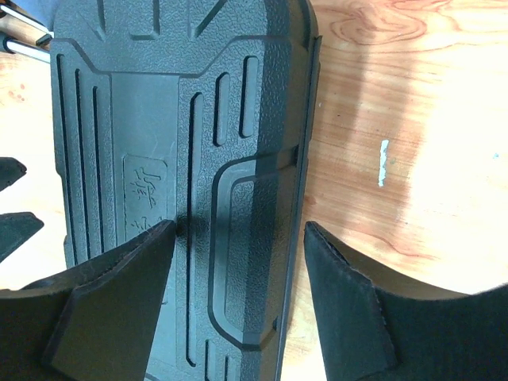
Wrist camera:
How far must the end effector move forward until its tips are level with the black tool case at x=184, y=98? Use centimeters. About 3.4 centimeters.
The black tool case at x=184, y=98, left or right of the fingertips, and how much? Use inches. 0.9 inches to the left.
